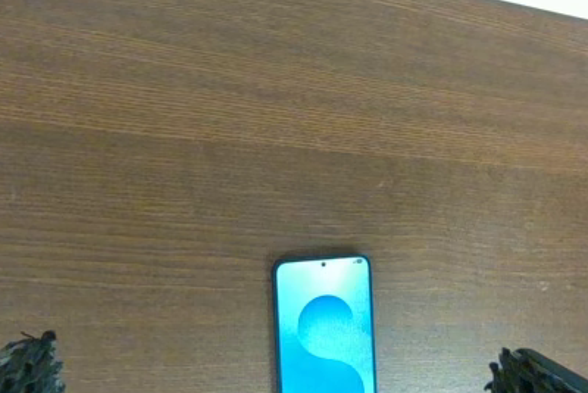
From the fingertips, the distance to the phone at (322, 287) comes to 10.1 inches.
